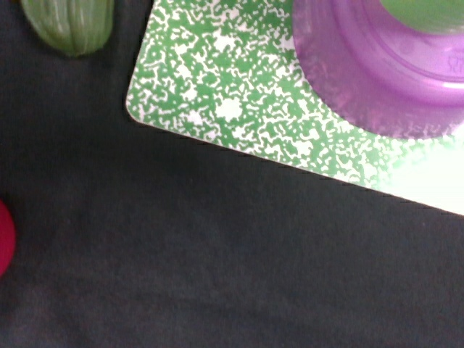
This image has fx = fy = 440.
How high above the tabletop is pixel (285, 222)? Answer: Pixel (285, 222) is 0.00 metres above the tabletop.
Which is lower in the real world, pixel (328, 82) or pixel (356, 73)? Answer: The one that's lower is pixel (328, 82).
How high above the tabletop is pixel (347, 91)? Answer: Pixel (347, 91) is 0.03 metres above the tabletop.
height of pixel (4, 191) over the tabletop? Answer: Relative to the tabletop, the height of pixel (4, 191) is 0.00 metres.
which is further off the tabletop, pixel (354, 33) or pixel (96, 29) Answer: The one that's higher is pixel (354, 33).
